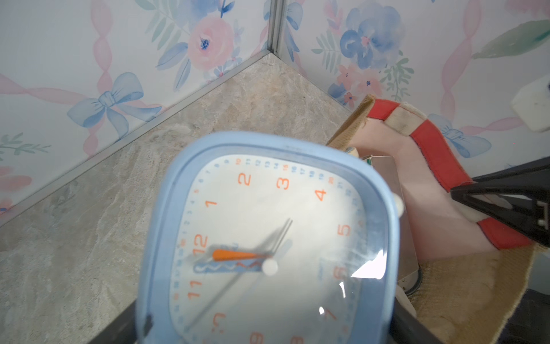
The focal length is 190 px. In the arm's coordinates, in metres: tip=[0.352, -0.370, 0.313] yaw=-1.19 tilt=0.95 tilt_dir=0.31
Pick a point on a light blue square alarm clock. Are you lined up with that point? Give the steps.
Light blue square alarm clock: pixel (267, 238)
Spot straight below the gripper: (271, 283)
Error right in the picture ≈ -0.005 m
Error up in the picture ≈ 0.015 m
Picture right, in the arm's axes = (cos(yaw), sin(yaw)) = (cos(-1.19), sin(-1.19)) = (0.372, -0.928)
Picture up, in the arm's axes = (-sin(yaw), cos(yaw)) = (0.928, 0.372)
Move = error right × picture right + error up × picture up = -0.005 × (0.372, -0.928) + 0.015 × (0.928, 0.372) = (0.012, 0.010) m
Goal = tip + move = (0.352, -0.370) + (0.012, 0.010) = (0.364, -0.360) m
Length of the move = √(0.012² + 0.010²) = 0.016 m
Lined up (within 0.02 m)? 0.016 < 0.02, so yes
